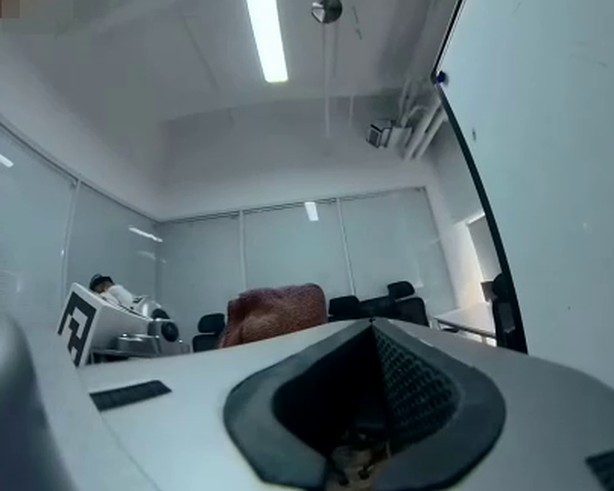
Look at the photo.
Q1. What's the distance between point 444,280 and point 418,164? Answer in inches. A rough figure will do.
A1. 63 inches

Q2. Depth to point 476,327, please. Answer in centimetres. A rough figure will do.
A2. 150 centimetres

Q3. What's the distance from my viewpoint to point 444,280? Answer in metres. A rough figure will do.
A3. 2.47 metres

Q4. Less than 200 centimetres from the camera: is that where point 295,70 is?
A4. No

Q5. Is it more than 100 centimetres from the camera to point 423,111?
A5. Yes

